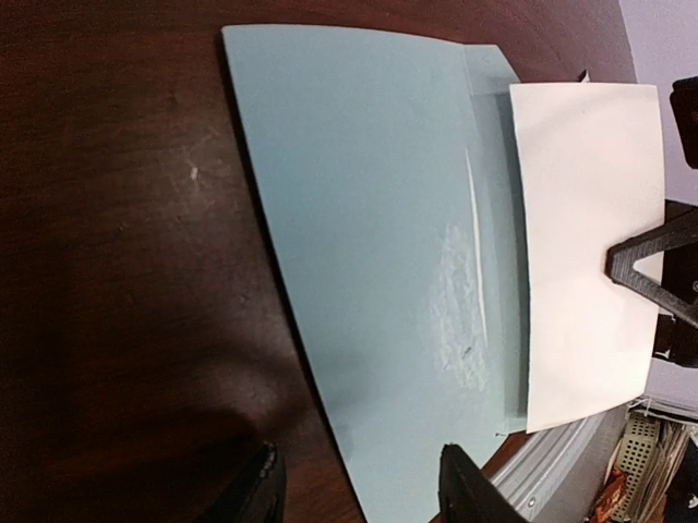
Point (360, 69) and point (497, 96): which is further from the camera?
(a) point (497, 96)
(b) point (360, 69)
(a) point (497, 96)
Point (58, 258) and point (417, 314): which is further from the camera?
(a) point (417, 314)
(b) point (58, 258)
(a) point (417, 314)
Point (604, 430) and point (626, 391): which is further from the camera?
(a) point (626, 391)
(b) point (604, 430)
(b) point (604, 430)
What's the distance from my viewpoint to point (647, 329)?
(a) 167 mm
(b) 87 mm
(a) 167 mm
Any idea how far point (497, 96) is from point (626, 391)?
(a) 189 mm
(b) 111 mm
(c) 556 mm
(d) 325 mm
(a) 189 mm
